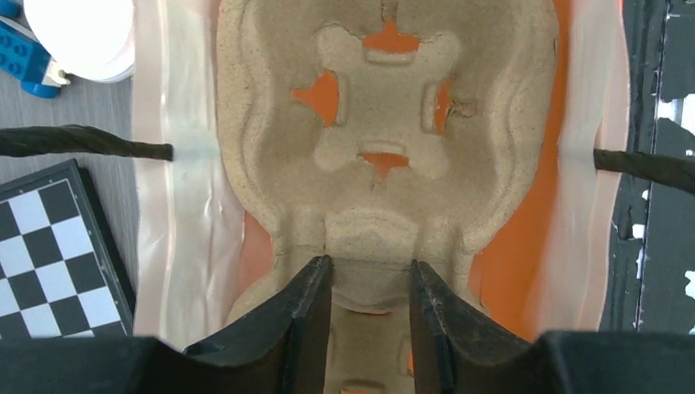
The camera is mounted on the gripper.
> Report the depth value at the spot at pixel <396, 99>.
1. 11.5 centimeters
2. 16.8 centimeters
2
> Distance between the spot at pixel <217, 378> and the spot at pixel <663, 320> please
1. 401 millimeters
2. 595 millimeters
1
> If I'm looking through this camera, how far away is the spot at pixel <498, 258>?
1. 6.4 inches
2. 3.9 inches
1
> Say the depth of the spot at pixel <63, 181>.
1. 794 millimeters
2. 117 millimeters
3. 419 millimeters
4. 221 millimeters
3
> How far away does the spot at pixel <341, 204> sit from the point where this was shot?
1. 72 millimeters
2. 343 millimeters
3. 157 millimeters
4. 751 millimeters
3
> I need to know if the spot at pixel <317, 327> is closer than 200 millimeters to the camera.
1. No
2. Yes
2
